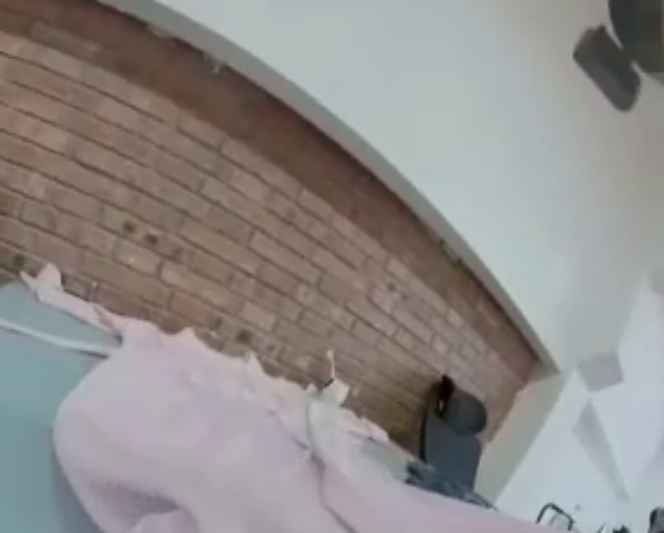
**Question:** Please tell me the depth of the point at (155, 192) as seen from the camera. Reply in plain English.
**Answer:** 0.810 meters or so.

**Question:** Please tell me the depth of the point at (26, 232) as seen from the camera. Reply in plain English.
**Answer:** 0.645 meters or so.

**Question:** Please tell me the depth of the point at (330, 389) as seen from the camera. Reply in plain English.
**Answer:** 1.017 meters or so.

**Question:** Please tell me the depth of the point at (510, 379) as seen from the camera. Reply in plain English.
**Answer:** 1.728 meters or so.

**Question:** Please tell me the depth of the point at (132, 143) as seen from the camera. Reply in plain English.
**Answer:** 0.777 meters or so.

